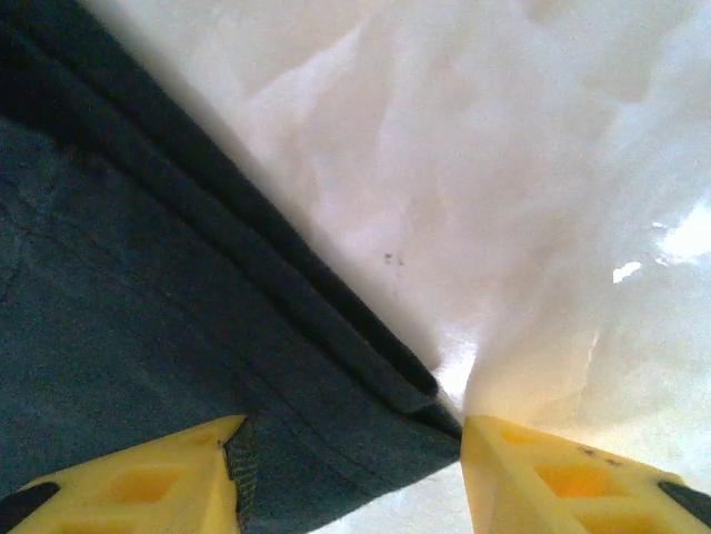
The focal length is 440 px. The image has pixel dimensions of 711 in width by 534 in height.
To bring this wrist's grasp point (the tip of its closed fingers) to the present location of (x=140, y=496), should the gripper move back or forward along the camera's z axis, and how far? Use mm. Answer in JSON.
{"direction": "back", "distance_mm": 22}

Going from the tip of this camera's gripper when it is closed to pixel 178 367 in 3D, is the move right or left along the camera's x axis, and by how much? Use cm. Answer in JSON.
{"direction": "left", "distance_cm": 3.9}

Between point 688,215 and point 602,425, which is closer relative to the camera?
point 688,215

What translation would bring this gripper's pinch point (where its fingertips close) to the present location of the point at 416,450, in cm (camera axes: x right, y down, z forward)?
(1.3, 0.4, 0.3)

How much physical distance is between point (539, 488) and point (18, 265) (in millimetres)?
106

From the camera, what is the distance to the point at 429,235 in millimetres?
80

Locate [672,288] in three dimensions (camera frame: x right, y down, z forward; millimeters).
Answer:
(54, 3, 74)

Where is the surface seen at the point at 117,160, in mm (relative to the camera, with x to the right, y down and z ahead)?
(-44, -20, 79)

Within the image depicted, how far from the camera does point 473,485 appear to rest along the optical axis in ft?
0.28

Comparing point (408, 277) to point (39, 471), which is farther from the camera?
point (39, 471)

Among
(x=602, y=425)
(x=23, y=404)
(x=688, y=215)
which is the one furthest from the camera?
(x=23, y=404)

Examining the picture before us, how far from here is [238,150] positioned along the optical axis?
8.2 cm

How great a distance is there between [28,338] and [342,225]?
80 mm

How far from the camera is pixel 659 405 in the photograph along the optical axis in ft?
0.28

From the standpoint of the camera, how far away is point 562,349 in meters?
0.08

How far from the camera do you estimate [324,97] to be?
74 millimetres

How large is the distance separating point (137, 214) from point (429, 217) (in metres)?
0.06

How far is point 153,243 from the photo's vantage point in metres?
0.08

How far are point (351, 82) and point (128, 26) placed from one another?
0.04m

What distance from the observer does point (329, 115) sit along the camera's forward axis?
0.245ft

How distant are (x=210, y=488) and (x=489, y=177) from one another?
67 millimetres

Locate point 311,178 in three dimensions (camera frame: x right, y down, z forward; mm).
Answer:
(-8, -17, 81)

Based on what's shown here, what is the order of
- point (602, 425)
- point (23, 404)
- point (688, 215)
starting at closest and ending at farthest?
point (688, 215)
point (602, 425)
point (23, 404)

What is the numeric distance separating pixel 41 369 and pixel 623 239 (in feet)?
0.42

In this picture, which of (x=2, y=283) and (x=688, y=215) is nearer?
(x=688, y=215)

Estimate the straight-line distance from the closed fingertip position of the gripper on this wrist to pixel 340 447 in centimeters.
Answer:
0.8

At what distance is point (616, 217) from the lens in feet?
0.23
